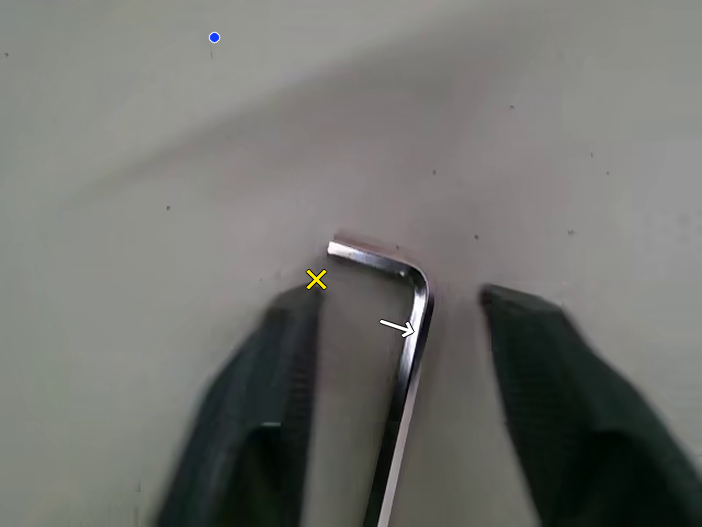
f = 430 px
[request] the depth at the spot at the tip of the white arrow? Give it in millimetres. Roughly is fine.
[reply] Approximately 100 mm.
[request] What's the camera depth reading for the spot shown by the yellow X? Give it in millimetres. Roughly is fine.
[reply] I'd estimate 103 mm.
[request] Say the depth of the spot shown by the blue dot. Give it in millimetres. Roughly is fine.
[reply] 114 mm, roughly.
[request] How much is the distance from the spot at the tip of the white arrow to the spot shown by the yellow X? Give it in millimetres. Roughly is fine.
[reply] Close to 25 mm.
